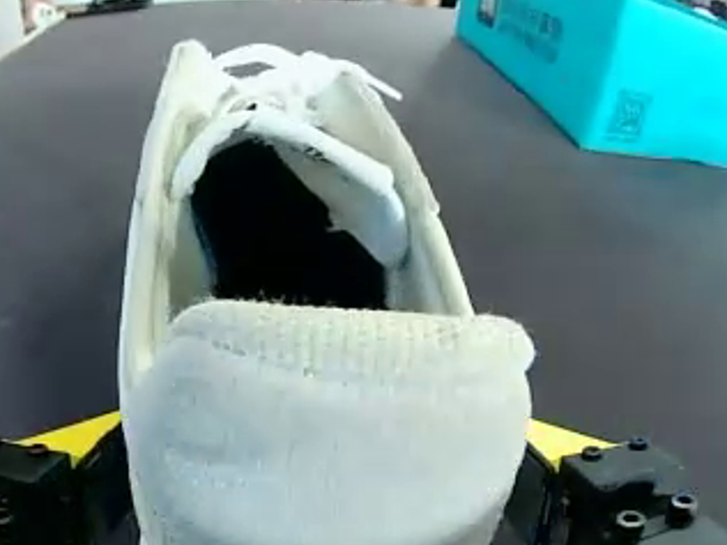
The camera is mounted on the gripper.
Input: Let me check the distance from the point at (x=693, y=403) to the point at (x=721, y=127). Answer in m. Roughly is fine.
Output: 0.34 metres
Input: Determine whether the point at (x=721, y=127) is positioned at a distance of less than 0.73 metres from the camera.
Output: yes
Input: Compute the depth of the point at (x=672, y=392) in camera coordinates. Answer in m. Roughly is fine.
Output: 0.19 metres
Input: Determine the distance from the point at (x=12, y=520) to the point at (x=624, y=233). Answer in m. Roughly is fine.
Output: 0.33 metres
Input: Calculate the distance from the point at (x=109, y=104) to the point at (x=672, y=392). Answer in m. Roughly is fine.
Output: 0.45 metres
Input: Identify whichever of the point at (x=72, y=525) and the point at (x=624, y=233) lies farther from the camera.
Output: the point at (x=624, y=233)
Input: Depth of the point at (x=12, y=520) from the viewer, in m? Roughly is fine.
Output: 0.05 metres
Input: So is the point at (x=693, y=403) further from the camera than 0.3 metres, would you say?
Output: no
